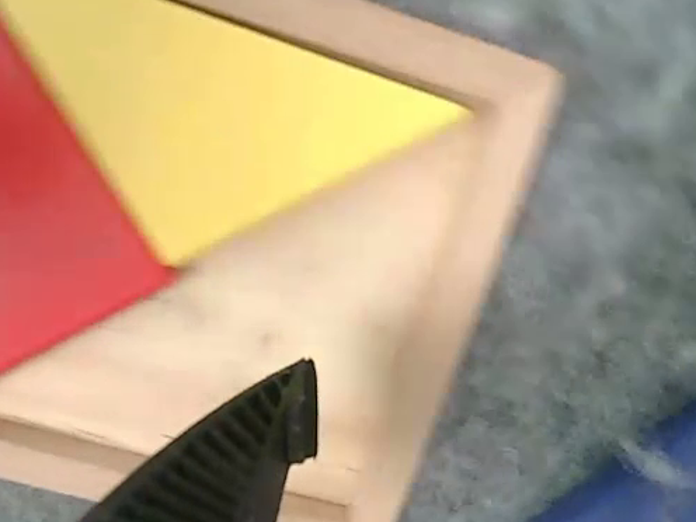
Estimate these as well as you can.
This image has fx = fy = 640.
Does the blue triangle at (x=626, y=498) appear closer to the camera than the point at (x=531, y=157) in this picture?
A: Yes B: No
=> B
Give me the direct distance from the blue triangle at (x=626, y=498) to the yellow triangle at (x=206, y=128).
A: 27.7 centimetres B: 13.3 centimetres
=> B
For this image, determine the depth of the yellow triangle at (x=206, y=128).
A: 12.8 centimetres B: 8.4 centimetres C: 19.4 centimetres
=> A
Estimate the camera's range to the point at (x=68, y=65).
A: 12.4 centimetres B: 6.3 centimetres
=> A
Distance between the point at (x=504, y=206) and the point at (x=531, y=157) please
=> 1.1 centimetres
